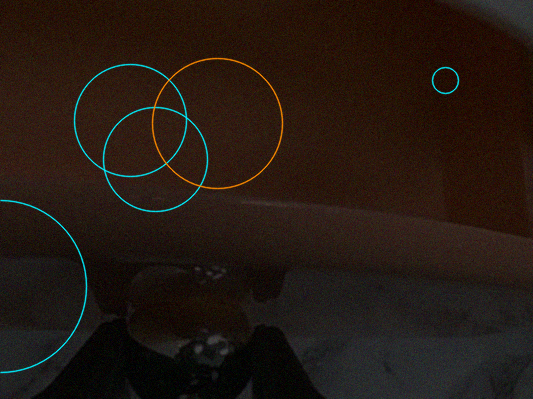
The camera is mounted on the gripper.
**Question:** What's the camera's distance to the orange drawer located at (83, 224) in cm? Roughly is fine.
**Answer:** Approximately 9 centimetres.

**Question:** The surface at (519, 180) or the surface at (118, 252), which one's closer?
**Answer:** The surface at (118, 252) is in front.

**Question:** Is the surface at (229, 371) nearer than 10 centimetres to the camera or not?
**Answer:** No

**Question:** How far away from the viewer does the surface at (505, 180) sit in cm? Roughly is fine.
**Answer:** 20 centimetres.

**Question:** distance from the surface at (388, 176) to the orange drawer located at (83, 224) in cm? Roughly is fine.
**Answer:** That's roughly 13 centimetres.

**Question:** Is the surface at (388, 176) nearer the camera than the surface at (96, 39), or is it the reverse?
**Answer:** the surface at (96, 39)

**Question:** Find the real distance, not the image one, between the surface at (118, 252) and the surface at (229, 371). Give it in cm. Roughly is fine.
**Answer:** 4 centimetres or so.

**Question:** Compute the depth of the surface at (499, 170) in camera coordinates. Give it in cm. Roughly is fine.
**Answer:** The surface at (499, 170) sits about 20 centimetres away.

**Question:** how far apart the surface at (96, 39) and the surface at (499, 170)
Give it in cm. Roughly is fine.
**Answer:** ~10 centimetres

